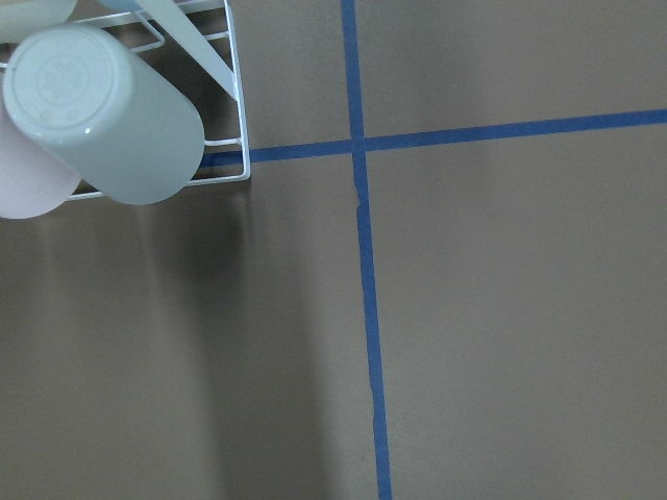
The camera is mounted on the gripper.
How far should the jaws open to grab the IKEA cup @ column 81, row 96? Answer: roughly 2.3 in
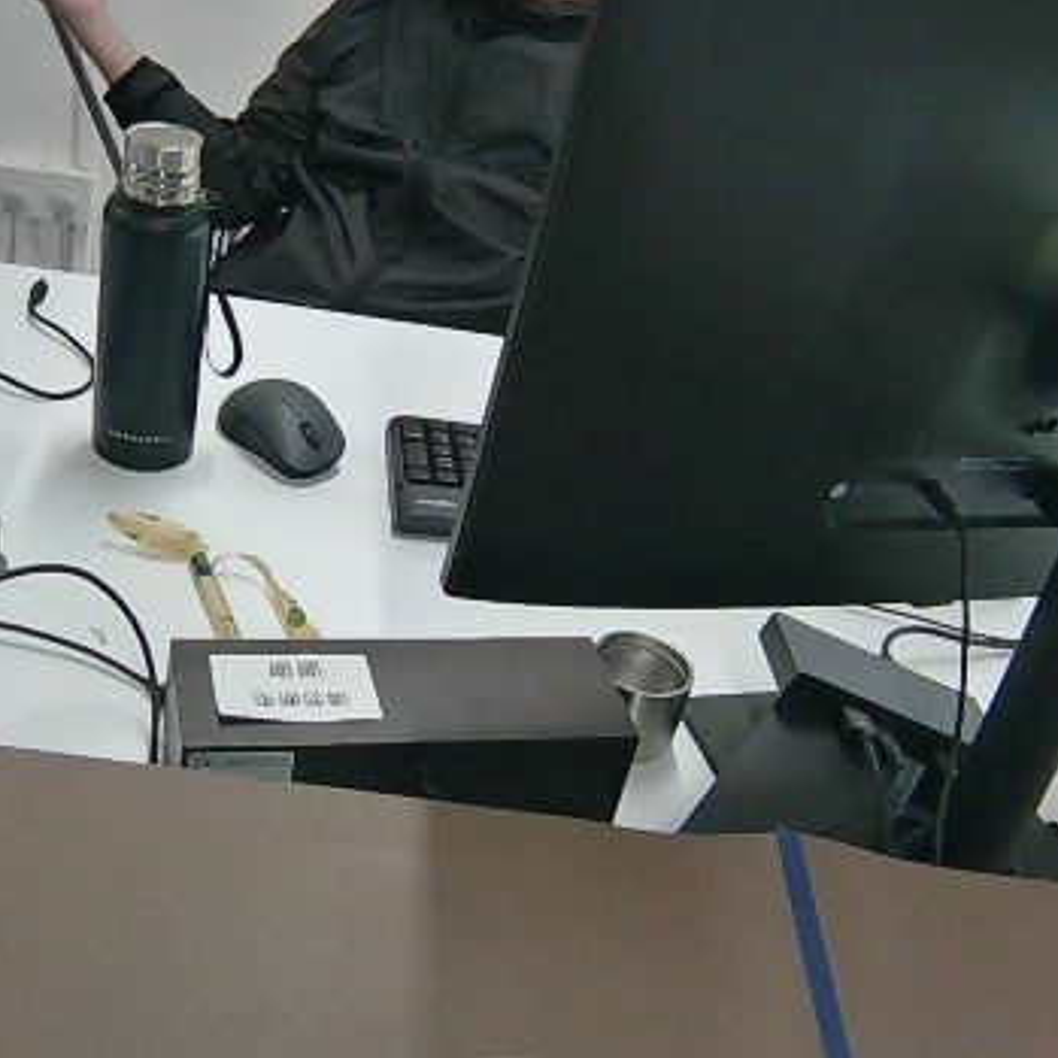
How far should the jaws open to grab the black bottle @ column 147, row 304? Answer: roughly 2.6 in
